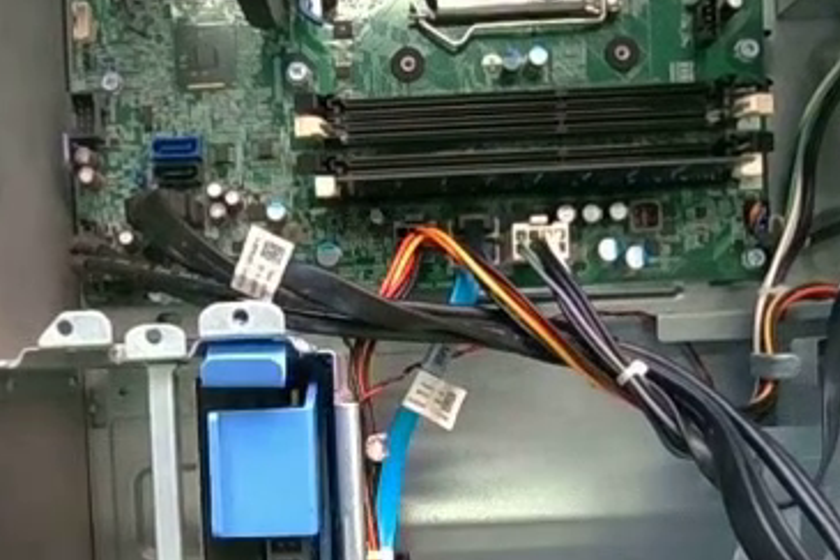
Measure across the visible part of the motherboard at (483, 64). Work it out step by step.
Actual size: about 24.5 cm
Edges: (70, 64), (762, 64)
Apparent size = 762 - 70 = 692 px
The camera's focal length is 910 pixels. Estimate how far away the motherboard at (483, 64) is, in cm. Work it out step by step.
Distance = focal length * actual size / apparent size = 910 * 24.5 / 692 = 32.2 cm
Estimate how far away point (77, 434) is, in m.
0.331
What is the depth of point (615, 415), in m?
0.342
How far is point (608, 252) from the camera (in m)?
0.315
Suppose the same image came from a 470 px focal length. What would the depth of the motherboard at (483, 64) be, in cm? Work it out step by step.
Distance = focal length * actual size / apparent size = 470 * 24.5 / 692 = 16.6 cm
